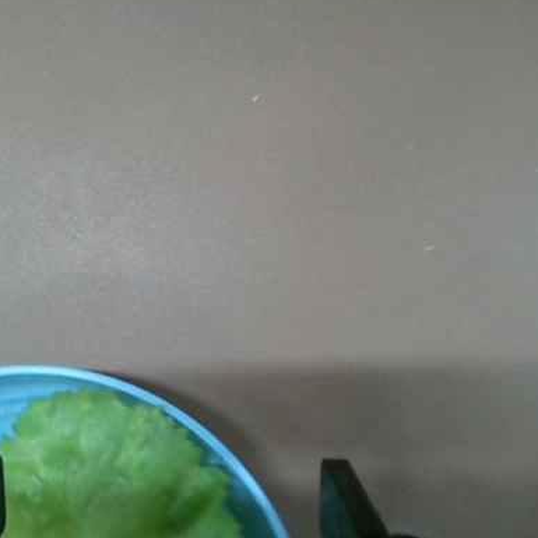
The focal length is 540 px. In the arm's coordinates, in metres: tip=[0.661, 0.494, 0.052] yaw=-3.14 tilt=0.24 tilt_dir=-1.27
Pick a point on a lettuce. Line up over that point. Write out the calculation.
Lettuce: pixel (123, 510)
Spot straight below the gripper: (178, 451)
Offset right in the image ≈ -0.018 m
Offset up in the image ≈ -0.019 m
Image right, in the arm's axes = (cos(yaw), sin(yaw)) = (cos(-3.14), sin(-3.14)) = (-1.000, -0.002)
Image up, in the arm's axes = (-sin(yaw), cos(yaw)) = (0.002, -1.000)
Move = offset right × image right + offset up × image up = -0.018 × (-1.000, -0.002) + (-0.019) × (0.002, -1.000) = (0.018, 0.019) m
New position = tip + move = (0.661, 0.494) + (0.018, 0.019) = (0.679, 0.513) m
Distance to move = √(0.018² + 0.019²) = 0.026 m
Lined up before the move (within 0.02 m)? 0.026 ≥ 0.02, so no
